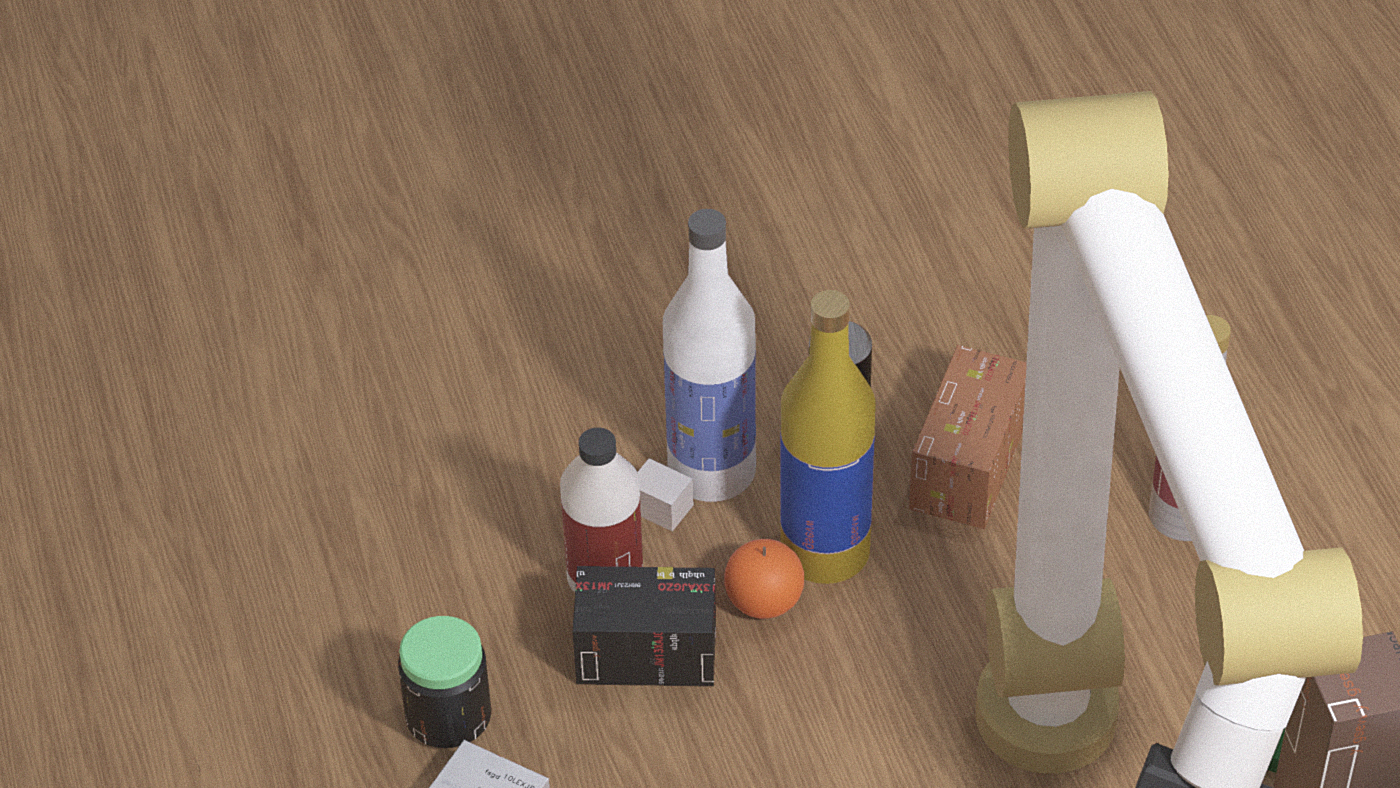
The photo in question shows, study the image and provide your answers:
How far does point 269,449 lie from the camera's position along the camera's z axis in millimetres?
2836

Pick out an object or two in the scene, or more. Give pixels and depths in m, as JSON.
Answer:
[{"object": "jar", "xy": [444, 682], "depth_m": 2.553}]

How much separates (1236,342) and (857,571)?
1.417 ft

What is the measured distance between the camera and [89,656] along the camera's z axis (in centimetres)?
268.9

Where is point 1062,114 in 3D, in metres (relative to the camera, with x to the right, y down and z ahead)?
(0.245, -0.189, 2.201)

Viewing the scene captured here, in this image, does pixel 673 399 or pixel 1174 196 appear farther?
pixel 1174 196

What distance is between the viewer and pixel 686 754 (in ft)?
8.575

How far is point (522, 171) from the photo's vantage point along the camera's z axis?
120.52 inches

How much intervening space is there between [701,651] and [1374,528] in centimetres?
59.3

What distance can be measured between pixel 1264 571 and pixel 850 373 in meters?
0.491

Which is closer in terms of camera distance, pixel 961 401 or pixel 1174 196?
pixel 961 401

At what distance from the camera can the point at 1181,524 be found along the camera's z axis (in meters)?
2.737

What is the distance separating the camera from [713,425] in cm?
271.5

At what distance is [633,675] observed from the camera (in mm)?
2649

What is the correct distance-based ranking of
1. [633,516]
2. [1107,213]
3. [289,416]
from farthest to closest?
[289,416], [633,516], [1107,213]

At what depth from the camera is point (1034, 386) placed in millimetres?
2352

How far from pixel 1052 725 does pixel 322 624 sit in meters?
0.610

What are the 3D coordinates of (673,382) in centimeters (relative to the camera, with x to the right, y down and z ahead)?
(-2.2, -1.0, 269.7)
